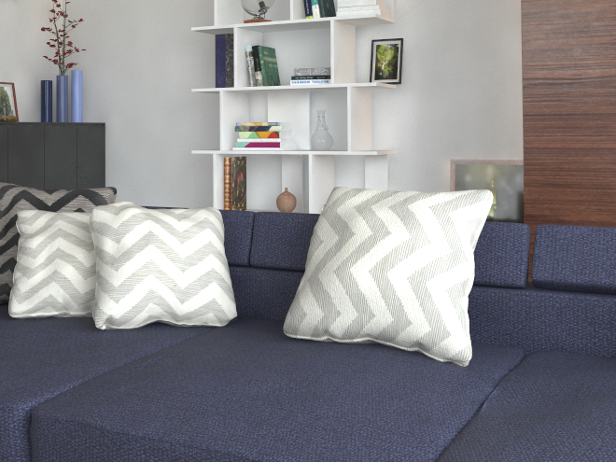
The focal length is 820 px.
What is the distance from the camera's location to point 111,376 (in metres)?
1.91

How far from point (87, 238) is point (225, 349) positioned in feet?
2.19

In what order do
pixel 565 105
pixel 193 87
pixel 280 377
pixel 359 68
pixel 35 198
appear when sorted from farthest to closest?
pixel 193 87, pixel 359 68, pixel 565 105, pixel 35 198, pixel 280 377

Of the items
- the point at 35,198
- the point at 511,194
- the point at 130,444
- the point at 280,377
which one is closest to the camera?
the point at 130,444

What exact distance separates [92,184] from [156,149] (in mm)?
475

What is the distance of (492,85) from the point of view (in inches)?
168

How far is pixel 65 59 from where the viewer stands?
5.51 meters

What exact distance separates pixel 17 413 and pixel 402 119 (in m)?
3.11

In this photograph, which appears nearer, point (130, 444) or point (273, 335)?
point (130, 444)

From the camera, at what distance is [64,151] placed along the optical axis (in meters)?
5.06

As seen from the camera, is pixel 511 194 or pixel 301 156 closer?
pixel 511 194

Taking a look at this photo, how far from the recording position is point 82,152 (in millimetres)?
5201

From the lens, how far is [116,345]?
2162 millimetres

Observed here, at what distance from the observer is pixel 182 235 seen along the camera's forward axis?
240 centimetres

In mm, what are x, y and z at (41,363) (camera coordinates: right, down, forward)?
(-630, 309, 2004)

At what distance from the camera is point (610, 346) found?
2.07 m

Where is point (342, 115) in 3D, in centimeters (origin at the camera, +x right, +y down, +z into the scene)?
(19, -66, 466)

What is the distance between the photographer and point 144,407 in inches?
67.5

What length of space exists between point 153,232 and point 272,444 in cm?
98

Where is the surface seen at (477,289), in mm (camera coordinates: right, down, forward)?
(441, 149, 2205)

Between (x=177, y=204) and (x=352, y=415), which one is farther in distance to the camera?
(x=177, y=204)

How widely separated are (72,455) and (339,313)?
706 mm

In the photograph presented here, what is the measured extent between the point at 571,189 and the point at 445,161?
56.1 inches
